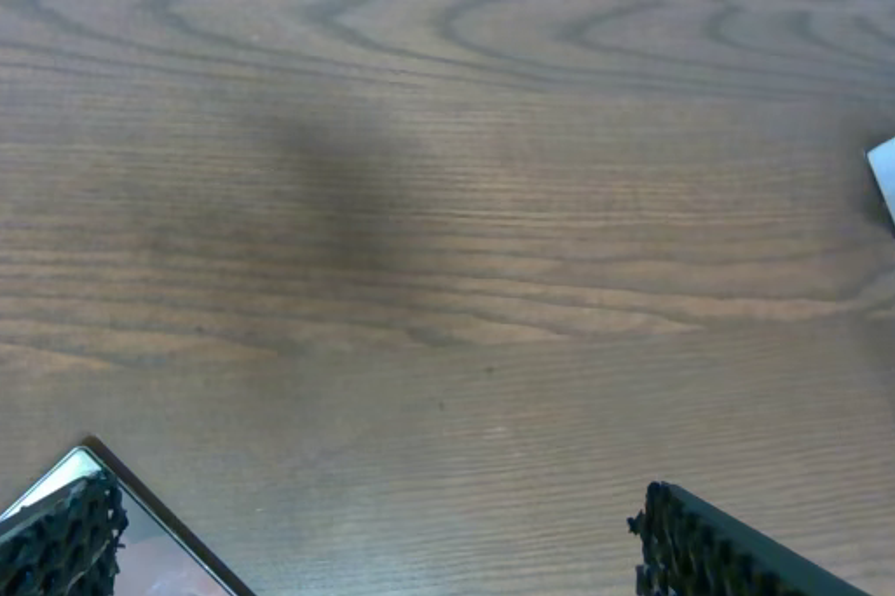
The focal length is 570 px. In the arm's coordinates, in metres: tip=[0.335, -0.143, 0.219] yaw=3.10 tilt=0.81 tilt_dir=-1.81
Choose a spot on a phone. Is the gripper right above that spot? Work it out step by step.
Phone: at (177, 589)
Going straight down, the gripper lands at: (306, 512)
Gap right in the picture ~ -0.061 m
Gap up in the picture ~ -0.037 m
Picture right, in the arm's axes = (cos(yaw), sin(yaw)) = (cos(3.10), sin(3.10)) = (-0.999, 0.042)
Picture up, in the arm's axes = (-sin(yaw), cos(yaw)) = (-0.042, -0.999)
Move = gap right * picture right + gap up * picture up = -0.061 * (-0.999, 0.042) + (-0.037) * (-0.042, -0.999) = (0.062, 0.034) m
New position = tip + move = (0.335, -0.143) + (0.062, 0.034) = (0.397, -0.109) m
Distance to move = sqrt(0.062**2 + 0.034**2) = 0.071 m
Lined up (within 0.02 m)? 0.071 >= 0.02, so no
